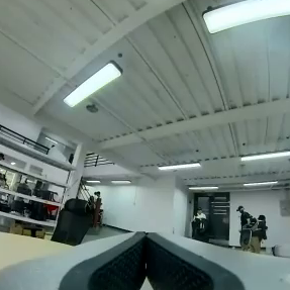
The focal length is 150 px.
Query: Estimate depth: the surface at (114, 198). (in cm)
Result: Looking through the camera, the surface at (114, 198) is about 576 centimeters away.
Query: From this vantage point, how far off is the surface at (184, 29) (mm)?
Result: The range from the camera to the surface at (184, 29) is 1410 millimeters.
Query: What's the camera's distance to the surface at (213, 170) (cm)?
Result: From the lens, the surface at (213, 170) is about 492 centimeters away.
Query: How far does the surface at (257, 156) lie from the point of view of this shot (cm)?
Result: In this image, the depth of the surface at (257, 156) is roughly 280 centimeters.
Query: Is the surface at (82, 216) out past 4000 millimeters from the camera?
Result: nope
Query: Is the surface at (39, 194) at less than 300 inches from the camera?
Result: yep
